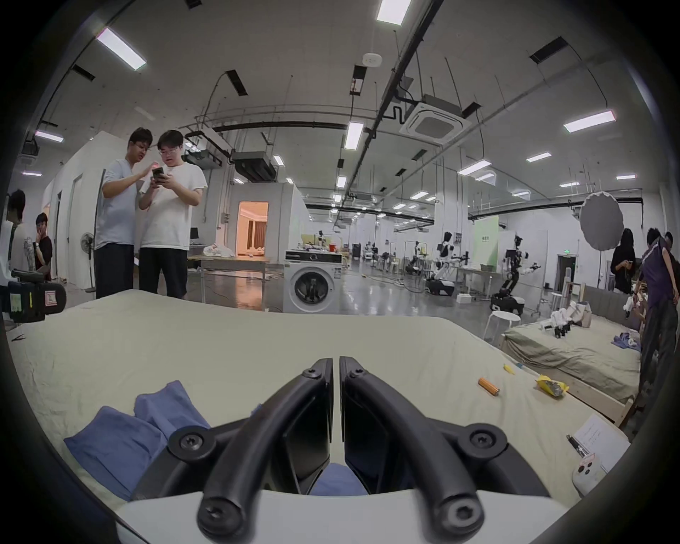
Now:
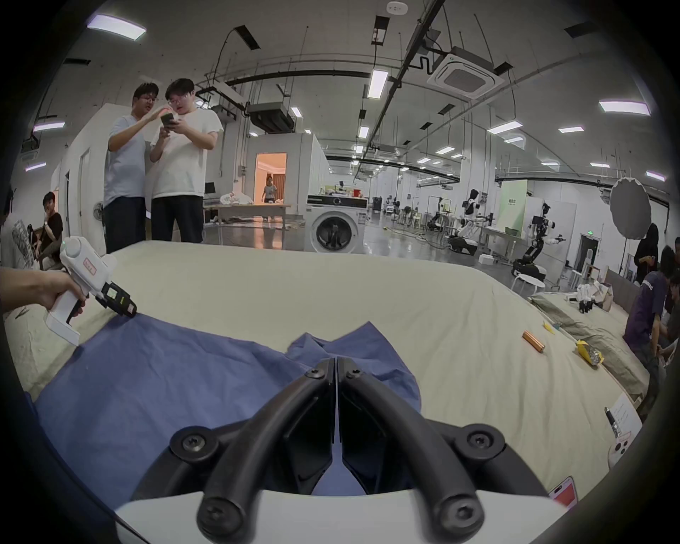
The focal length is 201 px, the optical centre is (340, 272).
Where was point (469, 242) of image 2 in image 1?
[446, 283]
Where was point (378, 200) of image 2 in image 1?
[357, 246]
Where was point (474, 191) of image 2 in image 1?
[448, 234]
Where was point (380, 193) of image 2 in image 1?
[359, 239]
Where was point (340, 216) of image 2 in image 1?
[317, 272]
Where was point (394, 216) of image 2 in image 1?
[373, 263]
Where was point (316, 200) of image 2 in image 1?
[294, 256]
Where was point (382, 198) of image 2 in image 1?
[361, 244]
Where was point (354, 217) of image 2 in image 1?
[330, 272]
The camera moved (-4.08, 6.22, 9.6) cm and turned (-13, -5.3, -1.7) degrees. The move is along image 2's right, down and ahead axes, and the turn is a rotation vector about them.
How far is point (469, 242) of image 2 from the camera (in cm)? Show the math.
Same point in image 1: (446, 283)
Lens distortion: too large to triangulate
Depth ≈ 392.8 cm
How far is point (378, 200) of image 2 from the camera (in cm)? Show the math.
Same point in image 1: (357, 246)
Lens distortion: small
With the camera's turn undone = (357, 246) rotated by (13, 5.3, 1.7) degrees = (379, 198)
Parallax in y = 198 - 200 = -2 px, too small to triangulate
Depth ≈ 680.0 cm
